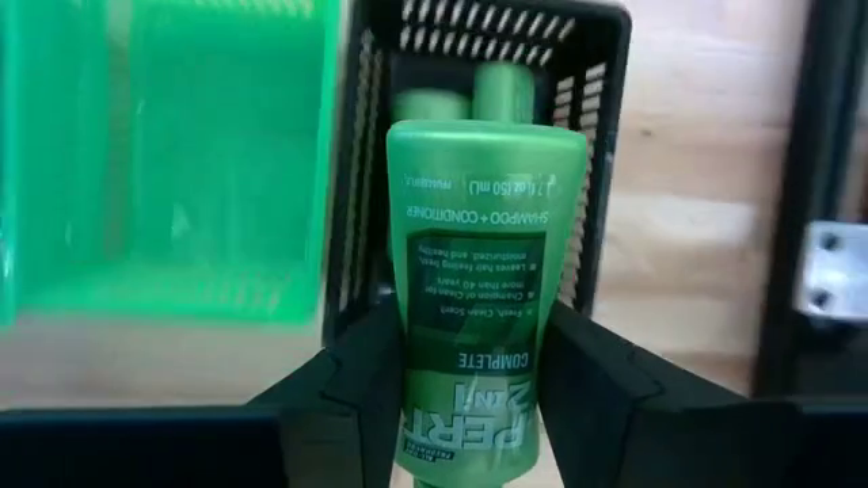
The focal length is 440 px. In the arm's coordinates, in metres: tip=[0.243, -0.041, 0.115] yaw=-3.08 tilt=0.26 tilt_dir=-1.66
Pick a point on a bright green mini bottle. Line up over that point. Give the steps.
Bright green mini bottle: pixel (474, 273)
Spot straight below the gripper: (474, 318)
Gap right in the image ≈ -0.004 m
Gap up in the image ≈ 0.016 m
Image right, in the arm's axes = (cos(yaw), sin(yaw)) = (cos(-3.08), sin(-3.08)) = (-0.998, -0.062)
Image up, in the arm's axes = (-sin(yaw), cos(yaw)) = (0.062, -0.998)
Move = gap right * image right + gap up * image up = -0.004 * (-0.998, -0.062) + 0.016 * (0.062, -0.998) = (0.005, -0.016) m
New position = tip + move = (0.243, -0.041) + (0.005, -0.016) = (0.248, -0.057) m
Distance to move = sqrt(0.005^2 + (-0.016)^2) = 0.017 m
Lined up to begin with (within 0.02 m)? 0.017 < 0.02, so yes
